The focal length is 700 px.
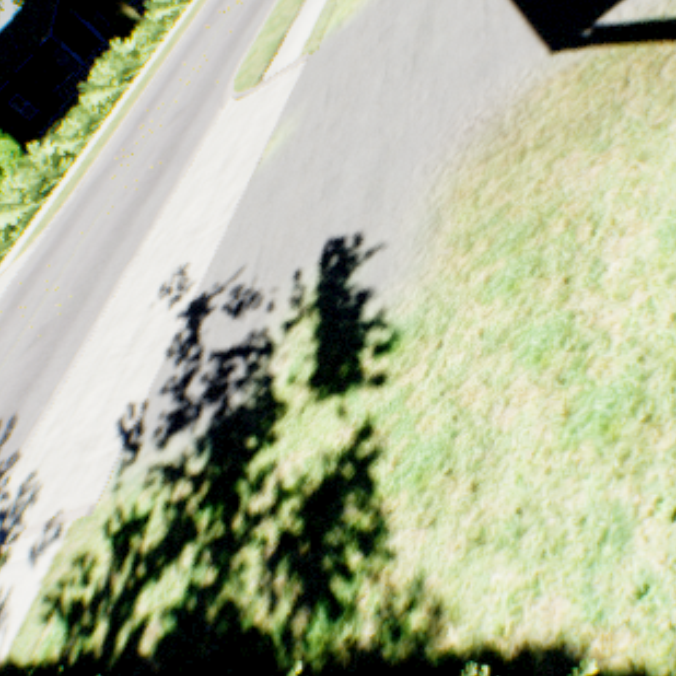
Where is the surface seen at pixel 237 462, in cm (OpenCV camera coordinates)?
(-96, 124, 717)

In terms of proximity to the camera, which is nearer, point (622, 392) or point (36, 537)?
point (622, 392)

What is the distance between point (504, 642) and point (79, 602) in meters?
5.34

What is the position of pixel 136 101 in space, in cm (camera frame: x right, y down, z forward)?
(-744, -896, 2724)

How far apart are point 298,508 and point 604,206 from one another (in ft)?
11.8

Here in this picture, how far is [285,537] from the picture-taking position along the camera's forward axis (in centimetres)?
594

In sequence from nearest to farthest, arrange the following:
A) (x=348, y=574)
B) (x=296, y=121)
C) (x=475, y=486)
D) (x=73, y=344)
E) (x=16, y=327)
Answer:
(x=475, y=486) → (x=348, y=574) → (x=296, y=121) → (x=73, y=344) → (x=16, y=327)

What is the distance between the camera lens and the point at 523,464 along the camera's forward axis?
15.0ft

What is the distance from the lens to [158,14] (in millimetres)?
34586

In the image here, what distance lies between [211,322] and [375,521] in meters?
5.15

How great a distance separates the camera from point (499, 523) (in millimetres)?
4453

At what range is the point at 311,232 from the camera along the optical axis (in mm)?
9201

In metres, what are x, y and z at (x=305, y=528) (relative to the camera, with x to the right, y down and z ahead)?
(-0.24, 1.55, 5.82)

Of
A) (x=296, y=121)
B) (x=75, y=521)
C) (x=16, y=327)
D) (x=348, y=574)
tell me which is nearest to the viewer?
(x=348, y=574)

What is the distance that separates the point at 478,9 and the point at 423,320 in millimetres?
5828

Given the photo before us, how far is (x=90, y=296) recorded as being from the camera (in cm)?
1493

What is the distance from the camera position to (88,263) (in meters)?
16.8

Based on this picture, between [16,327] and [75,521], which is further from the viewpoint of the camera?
[16,327]

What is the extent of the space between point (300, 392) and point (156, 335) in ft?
14.6

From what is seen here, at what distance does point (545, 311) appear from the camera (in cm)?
527

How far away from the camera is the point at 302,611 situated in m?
5.29

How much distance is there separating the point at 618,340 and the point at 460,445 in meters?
1.36

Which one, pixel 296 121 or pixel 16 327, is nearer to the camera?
pixel 296 121
